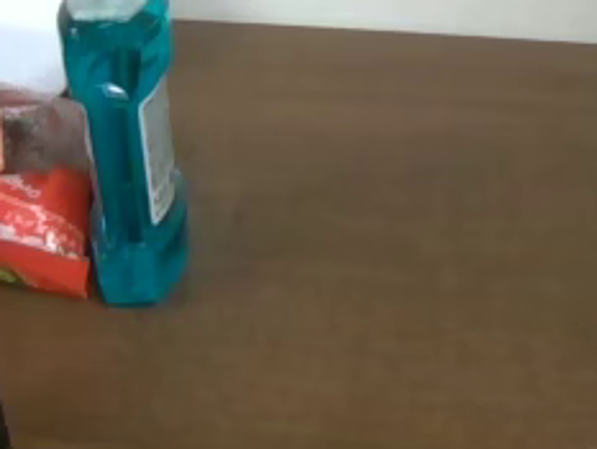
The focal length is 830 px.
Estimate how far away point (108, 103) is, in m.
0.308
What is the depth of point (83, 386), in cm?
31.9
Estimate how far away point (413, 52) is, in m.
0.606
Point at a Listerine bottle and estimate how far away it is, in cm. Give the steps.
Pixel: (116, 8)
Edge pixels: (70, 88), (164, 79)
Size in pixels = √((164 - 70)² + (88 - 79)²) = 94 px
True size ≈ 3.4 cm
Distance = focal length × true size / size in pixels = 830 × 3.4 / 94 = 30.0 cm
